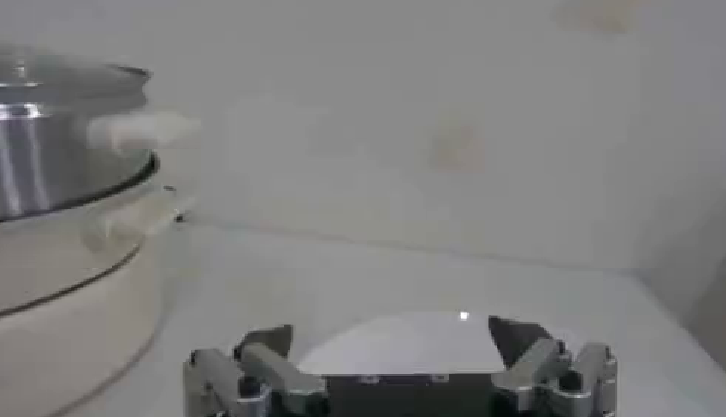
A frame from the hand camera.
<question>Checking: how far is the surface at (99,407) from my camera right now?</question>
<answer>34.4 centimeters</answer>
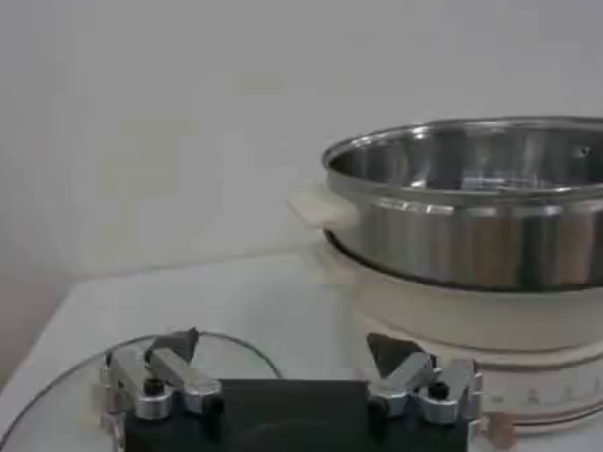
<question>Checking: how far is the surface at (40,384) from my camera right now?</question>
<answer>48.5 centimeters</answer>
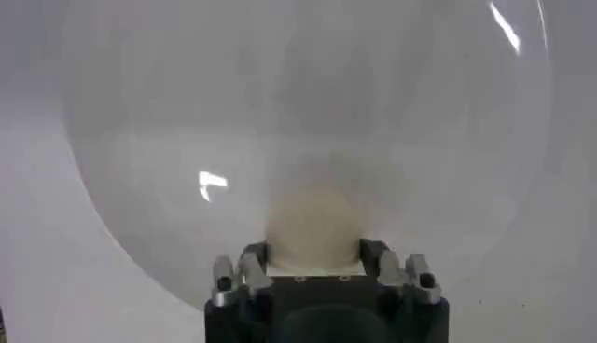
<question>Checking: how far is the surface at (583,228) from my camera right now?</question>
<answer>25.6 centimeters</answer>
